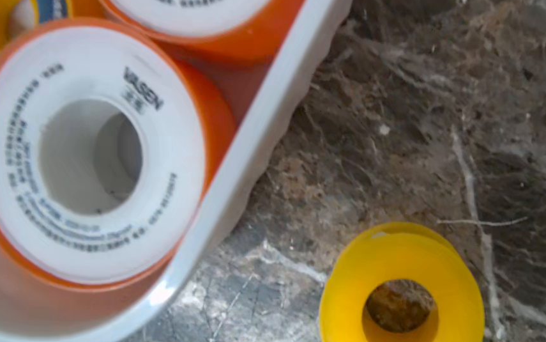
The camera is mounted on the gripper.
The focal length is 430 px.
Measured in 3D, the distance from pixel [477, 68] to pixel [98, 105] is 5.1 in.
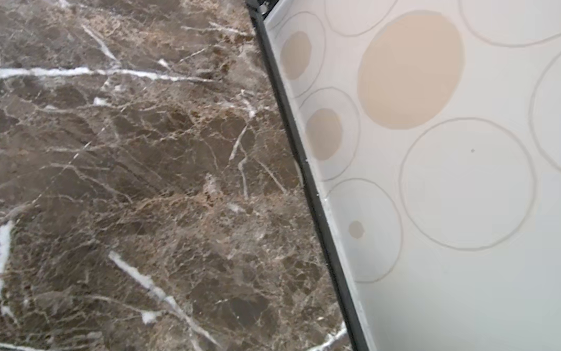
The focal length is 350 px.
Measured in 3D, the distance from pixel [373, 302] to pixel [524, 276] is 5.2 in.
